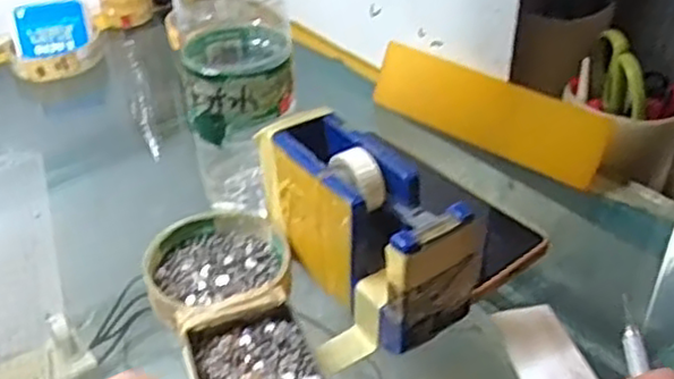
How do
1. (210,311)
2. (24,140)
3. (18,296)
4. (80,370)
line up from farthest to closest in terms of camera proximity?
(24,140) > (80,370) > (18,296) > (210,311)

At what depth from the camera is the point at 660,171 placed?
524 mm

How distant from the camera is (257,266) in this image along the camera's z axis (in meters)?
0.428

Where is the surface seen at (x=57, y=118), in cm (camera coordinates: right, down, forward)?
(-27.8, -7.0, 72.0)

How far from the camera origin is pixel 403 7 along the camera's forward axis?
0.593 meters

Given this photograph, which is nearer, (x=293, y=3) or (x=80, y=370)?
(x=80, y=370)

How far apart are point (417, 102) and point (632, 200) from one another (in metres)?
0.170

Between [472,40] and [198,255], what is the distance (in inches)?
10.14

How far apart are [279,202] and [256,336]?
8.0 centimetres

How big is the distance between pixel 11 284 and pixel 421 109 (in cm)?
31.4

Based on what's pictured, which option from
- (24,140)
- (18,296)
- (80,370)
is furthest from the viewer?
(24,140)

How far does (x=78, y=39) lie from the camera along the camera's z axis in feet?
2.184

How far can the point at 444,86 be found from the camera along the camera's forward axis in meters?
0.551

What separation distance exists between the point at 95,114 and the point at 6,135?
0.095m

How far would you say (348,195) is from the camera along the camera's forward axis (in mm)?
365

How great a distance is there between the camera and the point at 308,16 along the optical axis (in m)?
0.701

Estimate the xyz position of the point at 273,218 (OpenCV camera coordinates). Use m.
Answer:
(-0.038, 0.017, 0.437)

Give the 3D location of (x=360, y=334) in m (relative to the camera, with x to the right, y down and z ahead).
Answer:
(0.013, 0.078, 0.392)

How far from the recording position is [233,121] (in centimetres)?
42.1

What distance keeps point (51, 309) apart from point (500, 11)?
348mm

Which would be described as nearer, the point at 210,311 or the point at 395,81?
the point at 210,311

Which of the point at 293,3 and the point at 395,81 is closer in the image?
the point at 395,81

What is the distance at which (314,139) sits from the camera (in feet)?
1.392
